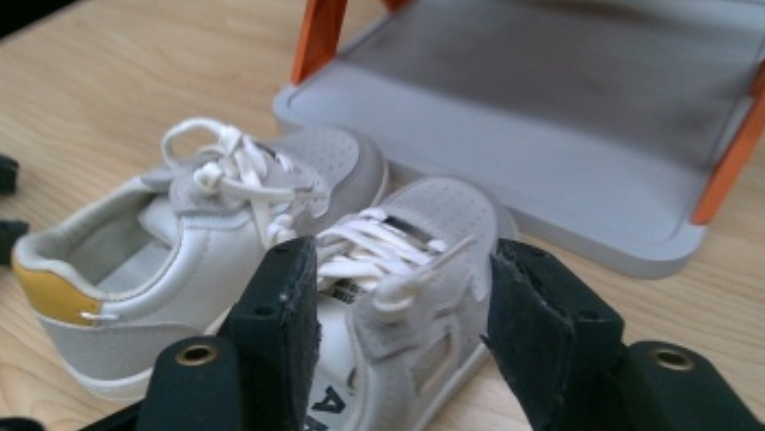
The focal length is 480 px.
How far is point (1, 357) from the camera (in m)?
0.21
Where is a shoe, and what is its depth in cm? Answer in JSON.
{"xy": [259, 193], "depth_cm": 17.0}
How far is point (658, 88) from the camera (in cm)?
26.6
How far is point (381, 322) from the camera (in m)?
0.13
